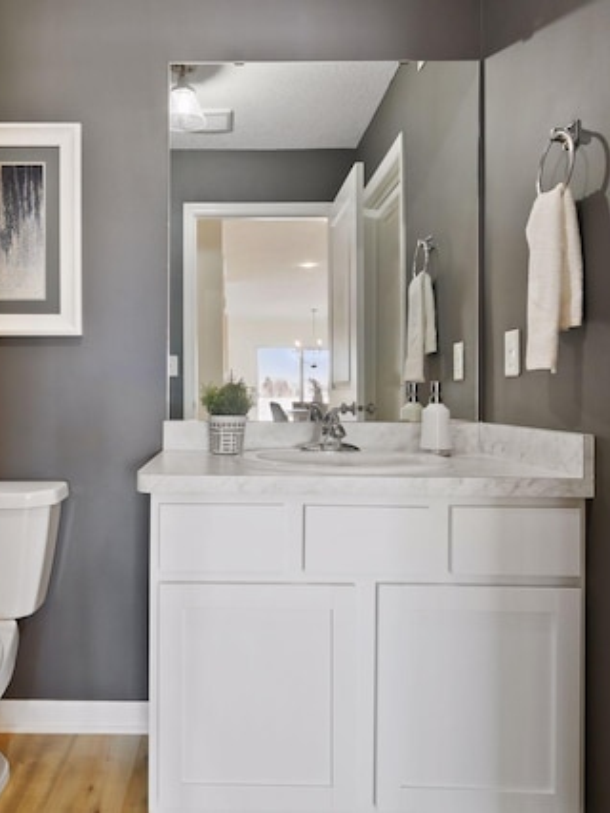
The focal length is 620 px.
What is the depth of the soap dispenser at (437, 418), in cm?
175.7
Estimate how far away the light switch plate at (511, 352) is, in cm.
162.6
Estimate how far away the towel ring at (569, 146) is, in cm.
132.3
